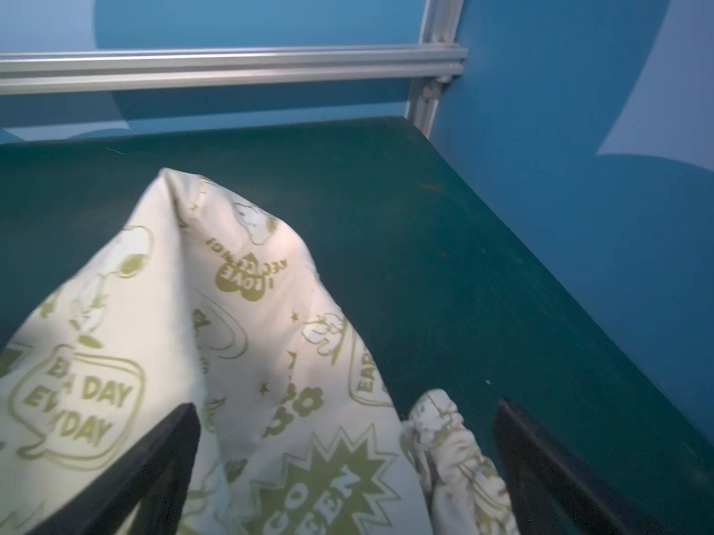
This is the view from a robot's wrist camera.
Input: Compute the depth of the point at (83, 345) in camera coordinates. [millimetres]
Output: 125 mm
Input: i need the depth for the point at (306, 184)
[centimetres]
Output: 32.6 cm
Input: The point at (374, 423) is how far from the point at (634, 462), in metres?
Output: 0.162 m
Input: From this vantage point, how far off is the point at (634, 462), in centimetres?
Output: 19.4 cm
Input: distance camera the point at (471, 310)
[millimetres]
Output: 247 mm
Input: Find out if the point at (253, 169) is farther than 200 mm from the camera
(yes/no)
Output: yes
